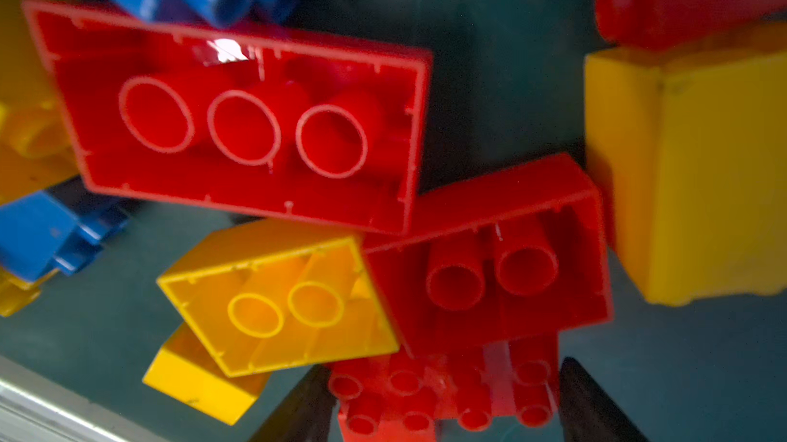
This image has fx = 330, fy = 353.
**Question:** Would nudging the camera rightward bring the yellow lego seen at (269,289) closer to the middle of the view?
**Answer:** no

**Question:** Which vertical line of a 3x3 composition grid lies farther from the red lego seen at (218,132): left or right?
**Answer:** right

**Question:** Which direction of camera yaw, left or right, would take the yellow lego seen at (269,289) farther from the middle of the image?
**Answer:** right

